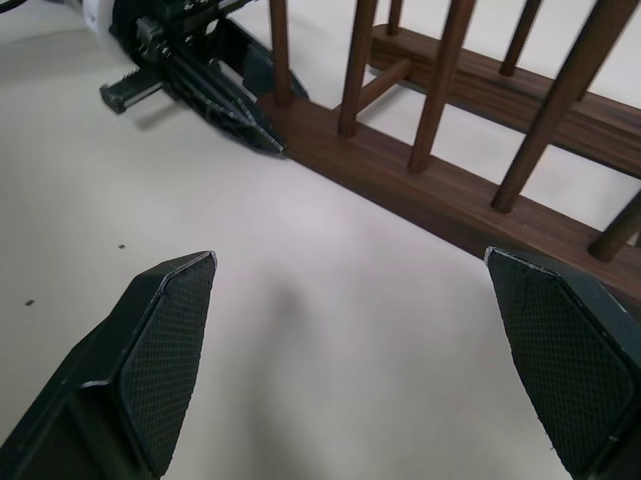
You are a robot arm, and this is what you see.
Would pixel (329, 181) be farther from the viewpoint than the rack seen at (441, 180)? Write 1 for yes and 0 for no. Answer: 1
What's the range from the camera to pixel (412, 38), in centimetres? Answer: 26.0
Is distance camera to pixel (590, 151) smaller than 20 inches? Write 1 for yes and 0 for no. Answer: 1
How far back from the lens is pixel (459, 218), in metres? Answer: 0.168
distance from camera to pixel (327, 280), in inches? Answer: 6.6
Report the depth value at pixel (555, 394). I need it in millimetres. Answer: 73
